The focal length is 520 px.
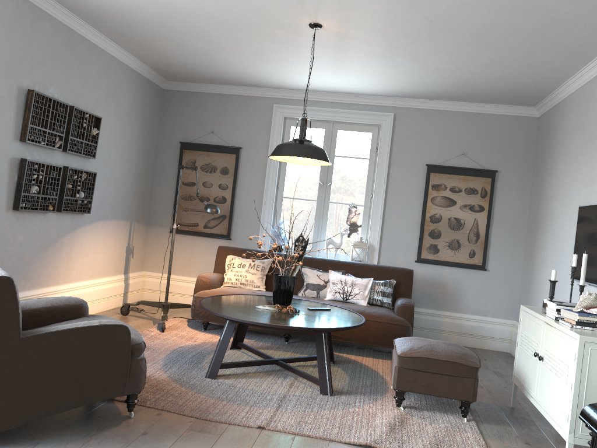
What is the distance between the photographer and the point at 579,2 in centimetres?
321

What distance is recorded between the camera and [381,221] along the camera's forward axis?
6.00m

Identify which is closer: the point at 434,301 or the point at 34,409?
the point at 34,409

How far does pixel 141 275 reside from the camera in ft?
20.9

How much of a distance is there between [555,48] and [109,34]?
3.88 meters

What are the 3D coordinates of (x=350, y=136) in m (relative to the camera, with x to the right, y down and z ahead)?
(0.62, -1.00, 6.16)

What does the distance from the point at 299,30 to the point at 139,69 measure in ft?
7.79

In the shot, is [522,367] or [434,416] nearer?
[434,416]

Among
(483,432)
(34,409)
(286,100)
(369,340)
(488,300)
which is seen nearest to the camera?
(34,409)

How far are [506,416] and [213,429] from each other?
2.07 meters

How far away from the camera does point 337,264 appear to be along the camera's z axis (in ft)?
18.1

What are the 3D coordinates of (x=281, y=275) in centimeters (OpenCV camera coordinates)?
(-13, 43, 401)

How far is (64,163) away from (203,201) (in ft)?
4.19

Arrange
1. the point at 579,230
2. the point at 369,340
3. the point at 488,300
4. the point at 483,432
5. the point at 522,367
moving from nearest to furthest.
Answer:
the point at 483,432, the point at 522,367, the point at 579,230, the point at 369,340, the point at 488,300

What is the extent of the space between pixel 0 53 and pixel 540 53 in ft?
13.5

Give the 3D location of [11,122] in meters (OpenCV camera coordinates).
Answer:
(-2.19, -0.75, 3.96)

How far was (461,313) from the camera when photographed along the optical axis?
588 cm

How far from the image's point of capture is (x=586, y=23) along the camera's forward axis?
3495 millimetres

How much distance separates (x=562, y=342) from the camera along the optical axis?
2.94 m

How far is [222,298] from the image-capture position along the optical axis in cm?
425

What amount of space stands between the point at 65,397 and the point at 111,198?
10.7 feet

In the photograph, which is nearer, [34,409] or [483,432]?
[34,409]

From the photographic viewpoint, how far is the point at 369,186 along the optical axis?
6.11 m
